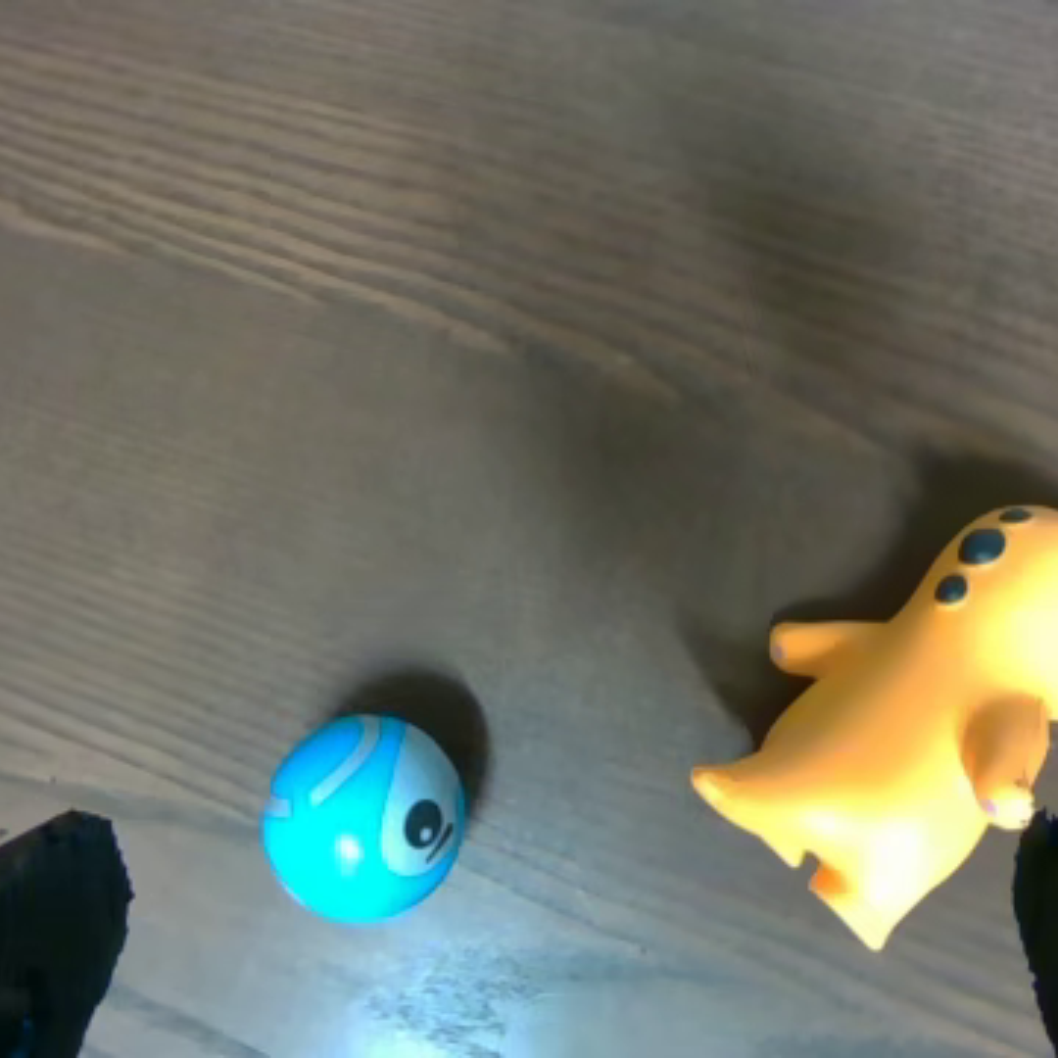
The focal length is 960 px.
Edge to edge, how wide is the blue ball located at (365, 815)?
57 mm
